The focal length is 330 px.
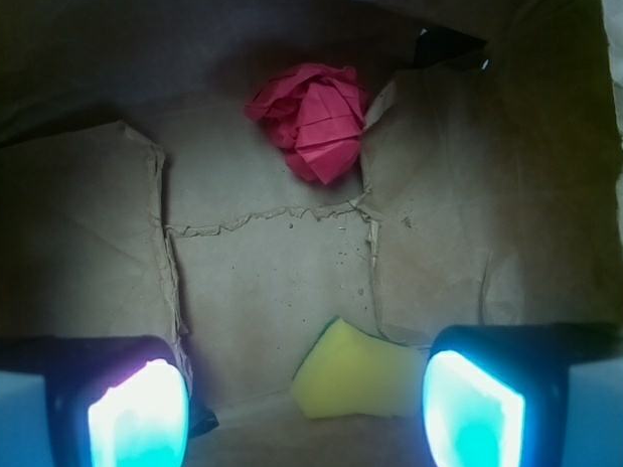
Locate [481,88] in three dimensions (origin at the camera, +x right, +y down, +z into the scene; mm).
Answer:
(87, -74, 168)

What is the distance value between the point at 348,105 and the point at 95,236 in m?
0.14

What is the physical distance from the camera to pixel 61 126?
16.0cm

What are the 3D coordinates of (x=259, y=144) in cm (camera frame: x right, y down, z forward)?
(-2.8, -4.8, 17.8)

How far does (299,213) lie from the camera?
0.18 m

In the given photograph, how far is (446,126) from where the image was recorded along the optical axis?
7.10 inches

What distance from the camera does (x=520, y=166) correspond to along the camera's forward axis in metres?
0.16

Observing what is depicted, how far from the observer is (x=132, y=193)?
16.3cm

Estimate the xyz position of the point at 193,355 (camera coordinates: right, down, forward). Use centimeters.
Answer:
(-6.0, 6.3, 16.6)

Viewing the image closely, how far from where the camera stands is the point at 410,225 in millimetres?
185

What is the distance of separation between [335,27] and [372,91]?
0.124 ft

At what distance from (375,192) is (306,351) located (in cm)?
9.2

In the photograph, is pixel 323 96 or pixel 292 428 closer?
pixel 323 96

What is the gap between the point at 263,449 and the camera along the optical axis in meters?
0.16

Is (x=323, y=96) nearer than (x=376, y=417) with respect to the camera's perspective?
Yes

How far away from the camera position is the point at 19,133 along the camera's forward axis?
156 millimetres

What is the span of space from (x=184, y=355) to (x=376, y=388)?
9.8 centimetres

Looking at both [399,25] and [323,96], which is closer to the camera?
[323,96]

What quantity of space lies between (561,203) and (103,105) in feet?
0.73

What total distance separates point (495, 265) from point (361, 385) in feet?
0.31

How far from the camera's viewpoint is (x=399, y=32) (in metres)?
0.17
